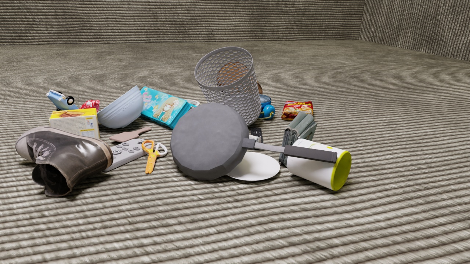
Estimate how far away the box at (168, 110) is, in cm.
105.4
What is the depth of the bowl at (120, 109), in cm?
95.6
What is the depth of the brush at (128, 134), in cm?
90.8
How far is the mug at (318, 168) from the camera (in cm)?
69.7
